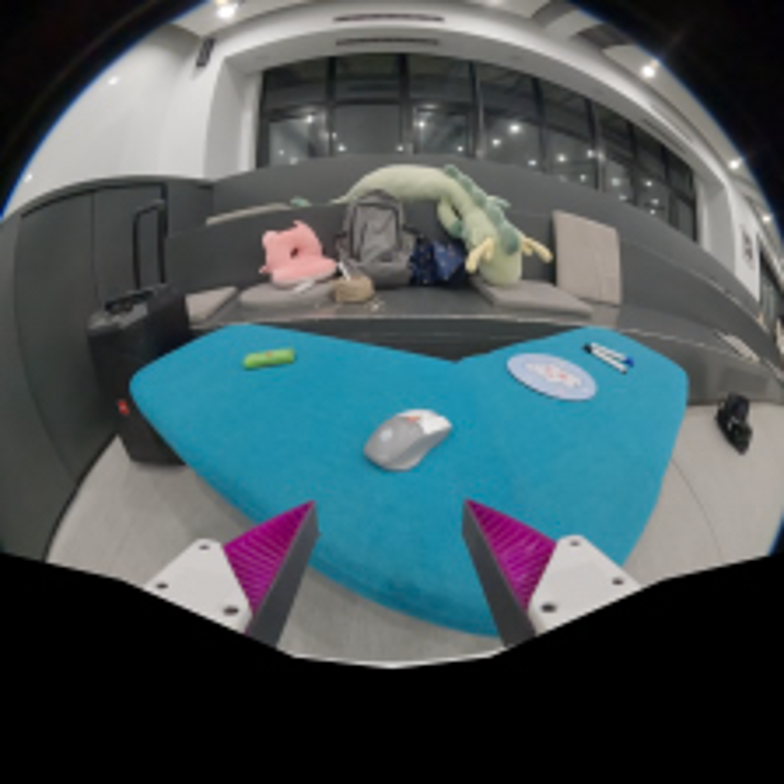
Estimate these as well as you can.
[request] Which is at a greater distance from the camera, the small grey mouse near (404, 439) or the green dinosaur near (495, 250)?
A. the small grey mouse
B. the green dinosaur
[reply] B
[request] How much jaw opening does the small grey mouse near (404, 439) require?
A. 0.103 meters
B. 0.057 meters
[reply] B
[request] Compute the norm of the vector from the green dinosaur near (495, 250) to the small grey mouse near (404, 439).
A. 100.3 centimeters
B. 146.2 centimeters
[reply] A
